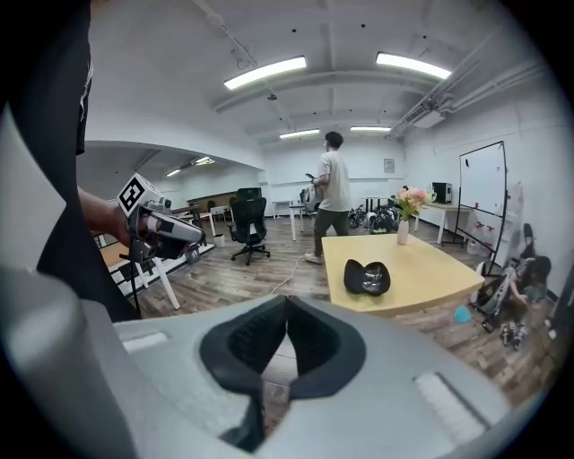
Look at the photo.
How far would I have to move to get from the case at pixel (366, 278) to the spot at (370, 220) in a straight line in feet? around 11.4 ft
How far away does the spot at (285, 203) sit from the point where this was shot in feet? around 18.4 ft
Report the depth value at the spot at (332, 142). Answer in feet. around 4.6 ft
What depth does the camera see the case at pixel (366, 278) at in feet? around 1.3 ft
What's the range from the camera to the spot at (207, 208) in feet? around 20.5 ft
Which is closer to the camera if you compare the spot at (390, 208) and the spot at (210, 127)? the spot at (210, 127)
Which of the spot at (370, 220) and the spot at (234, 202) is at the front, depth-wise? the spot at (234, 202)
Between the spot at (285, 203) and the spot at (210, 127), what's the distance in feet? around 12.4 ft
